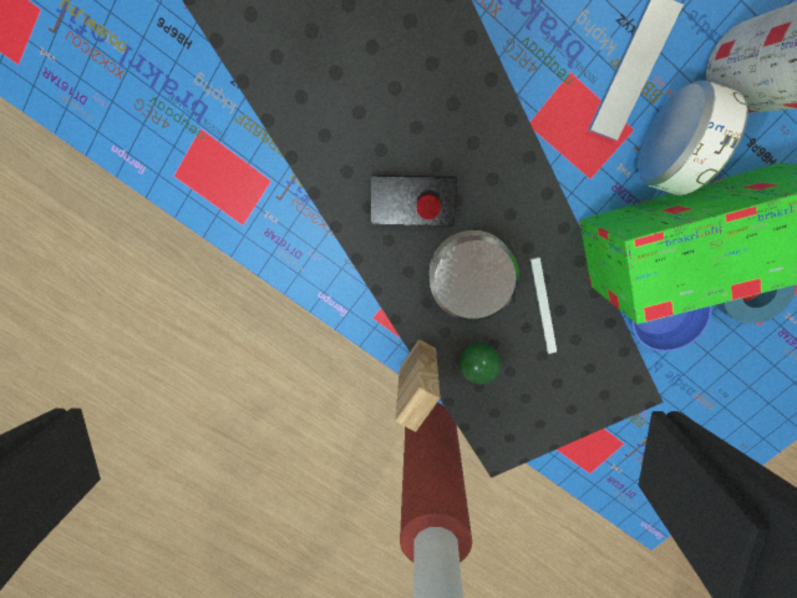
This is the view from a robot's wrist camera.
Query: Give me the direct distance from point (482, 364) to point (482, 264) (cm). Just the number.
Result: 10
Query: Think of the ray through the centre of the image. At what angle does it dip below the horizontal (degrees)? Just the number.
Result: 71
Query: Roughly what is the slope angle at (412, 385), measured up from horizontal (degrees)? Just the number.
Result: 89
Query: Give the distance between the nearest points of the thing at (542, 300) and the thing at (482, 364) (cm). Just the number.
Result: 5
